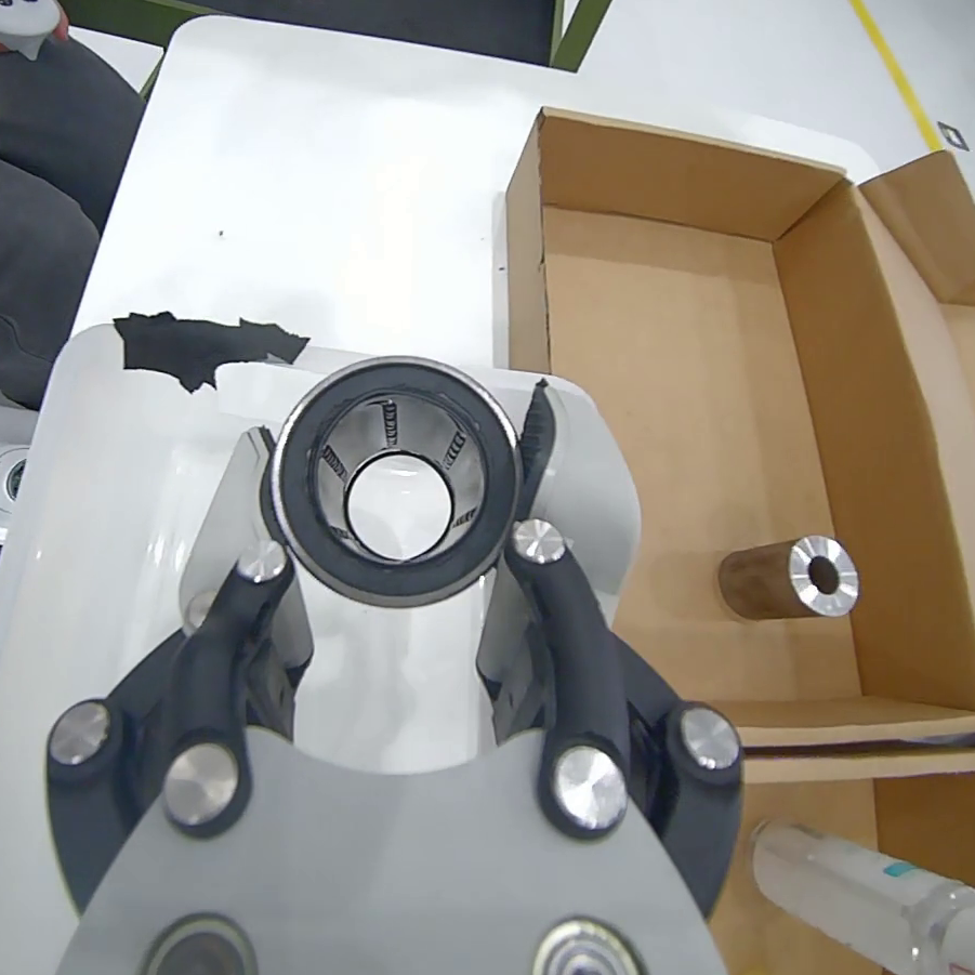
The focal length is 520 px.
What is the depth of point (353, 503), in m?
0.271
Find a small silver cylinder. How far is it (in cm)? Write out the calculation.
Location: (804, 575)
Edge pixels: (787, 541), (790, 617)
Size in pixels = √((790 − 787)² + (617 − 541)²) = 76 px
Actual size ≈ 3.7 cm
Distance = focal length × actual size / size in pixels = 520 × 3.7 / 76 = 25.3 cm
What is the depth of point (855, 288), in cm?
30.4
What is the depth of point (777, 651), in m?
0.272
